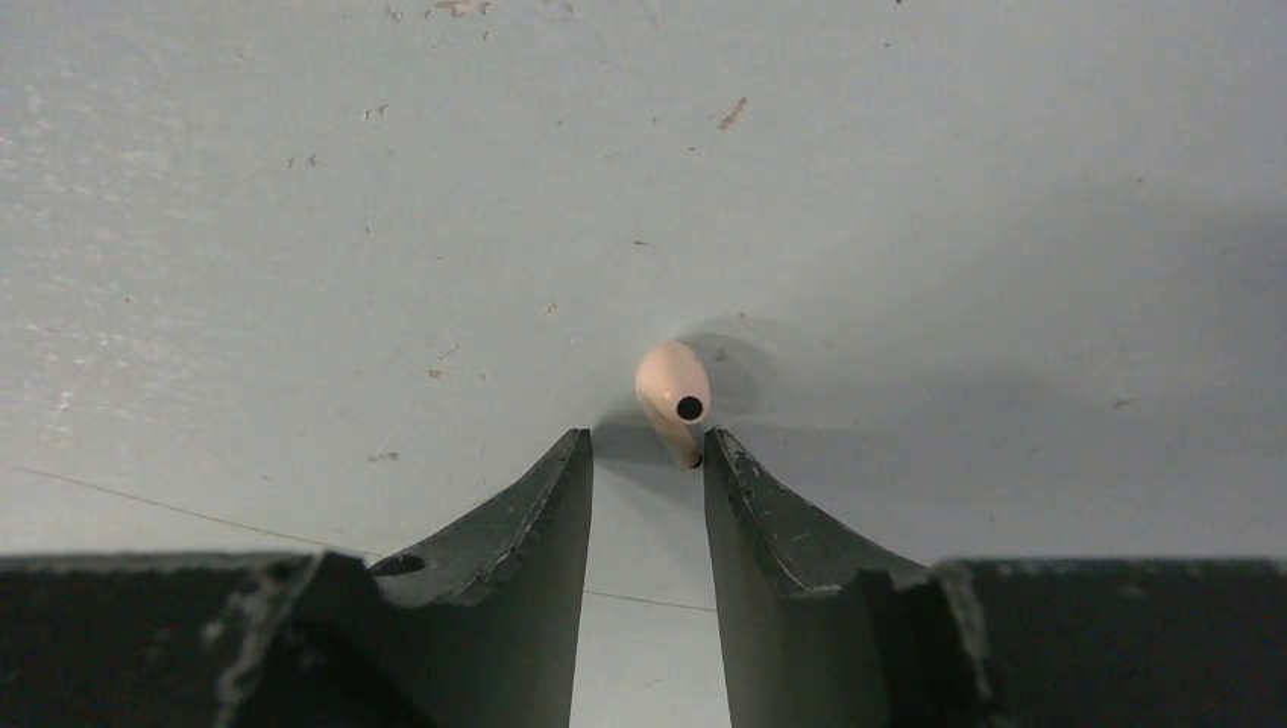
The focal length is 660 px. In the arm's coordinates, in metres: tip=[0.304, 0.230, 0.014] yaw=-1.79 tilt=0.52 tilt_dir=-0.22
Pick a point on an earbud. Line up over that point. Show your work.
Earbud: at (673, 385)
Going straight down, the gripper lands at: (646, 437)
Gap right in the picture ≈ 0.006 m
Gap up in the picture ≈ 0.016 m
Picture right, in the arm's axes = (cos(yaw), sin(yaw)) = (cos(-1.79), sin(-1.79)) = (-0.217, -0.976)
Picture up, in the arm's axes = (-sin(yaw), cos(yaw)) = (0.976, -0.217)
Move = gap right × picture right + gap up × picture up = 0.006 × (-0.217, -0.976) + 0.016 × (0.976, -0.217) = (0.014, -0.009) m
Target = tip + move = (0.304, 0.230) + (0.014, -0.009) = (0.318, 0.221) m
Distance to move = √(0.014² + (-0.009)²) = 0.017 m
Lined up before the move (within 0.02 m)? 0.017 < 0.02, so yes
